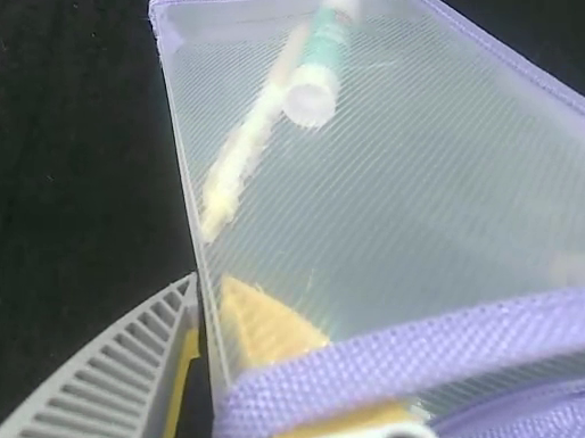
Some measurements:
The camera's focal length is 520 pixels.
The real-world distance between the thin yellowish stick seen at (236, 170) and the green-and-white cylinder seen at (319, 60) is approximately 2.9in.
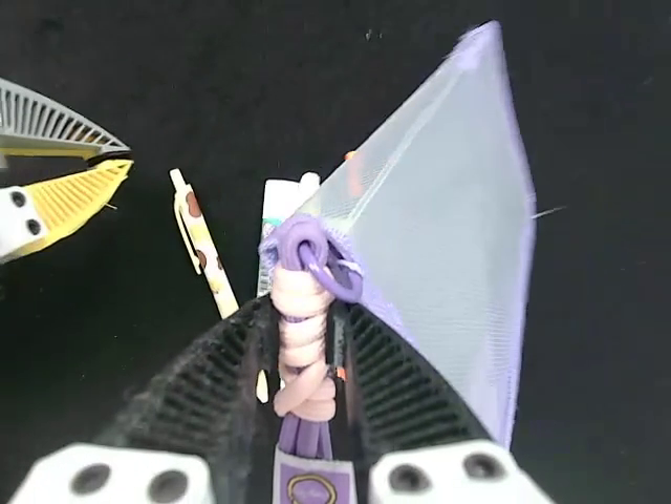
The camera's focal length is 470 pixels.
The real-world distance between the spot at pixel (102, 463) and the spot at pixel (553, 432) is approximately 13.4in.
